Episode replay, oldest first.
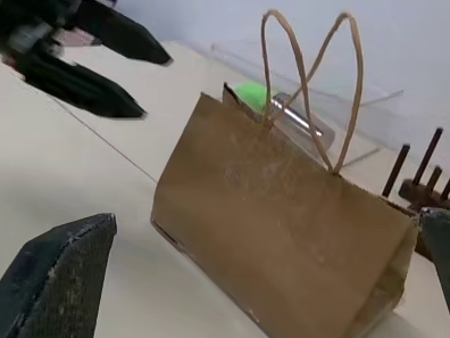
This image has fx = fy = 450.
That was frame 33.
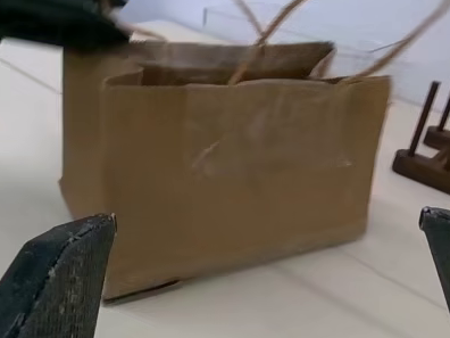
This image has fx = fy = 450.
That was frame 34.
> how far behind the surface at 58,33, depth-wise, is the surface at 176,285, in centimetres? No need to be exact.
4
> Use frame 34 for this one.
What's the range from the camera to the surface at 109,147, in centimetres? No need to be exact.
23
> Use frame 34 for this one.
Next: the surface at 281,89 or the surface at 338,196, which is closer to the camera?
surface at 281,89
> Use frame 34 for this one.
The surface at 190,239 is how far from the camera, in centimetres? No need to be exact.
27
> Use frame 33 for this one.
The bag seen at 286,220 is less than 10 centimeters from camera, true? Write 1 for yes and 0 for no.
0
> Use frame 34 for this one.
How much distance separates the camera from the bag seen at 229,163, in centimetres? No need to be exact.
26
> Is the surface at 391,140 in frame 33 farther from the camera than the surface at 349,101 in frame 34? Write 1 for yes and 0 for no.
1
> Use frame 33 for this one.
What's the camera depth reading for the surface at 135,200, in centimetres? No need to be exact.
42
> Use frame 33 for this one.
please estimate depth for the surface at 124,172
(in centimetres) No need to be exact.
45
